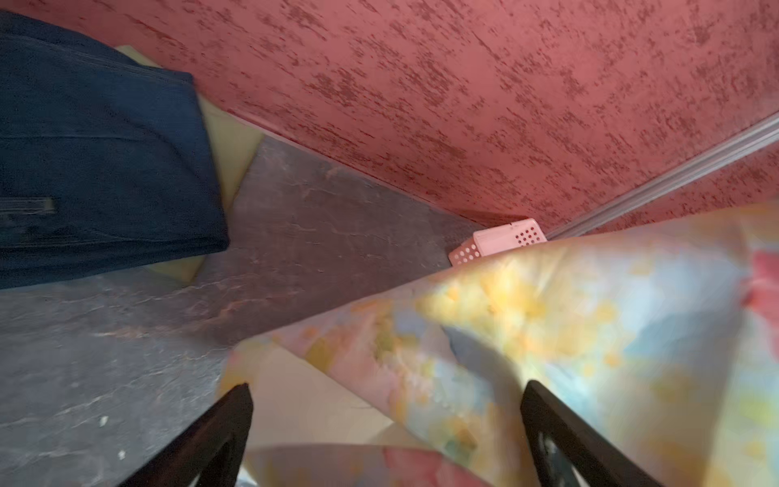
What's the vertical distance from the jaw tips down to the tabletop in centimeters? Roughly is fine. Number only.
25
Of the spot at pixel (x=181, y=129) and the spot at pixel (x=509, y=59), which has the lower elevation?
spot at pixel (x=181, y=129)
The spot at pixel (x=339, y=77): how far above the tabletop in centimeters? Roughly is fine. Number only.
13
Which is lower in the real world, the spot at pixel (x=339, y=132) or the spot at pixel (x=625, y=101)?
spot at pixel (x=339, y=132)
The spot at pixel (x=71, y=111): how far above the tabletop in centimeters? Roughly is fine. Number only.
8
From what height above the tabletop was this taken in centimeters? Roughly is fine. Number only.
34
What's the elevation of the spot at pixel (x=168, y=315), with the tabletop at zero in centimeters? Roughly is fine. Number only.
0
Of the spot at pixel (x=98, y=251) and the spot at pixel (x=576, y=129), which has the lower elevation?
spot at pixel (x=98, y=251)
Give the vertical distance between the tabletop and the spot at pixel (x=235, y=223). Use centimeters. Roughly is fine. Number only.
0
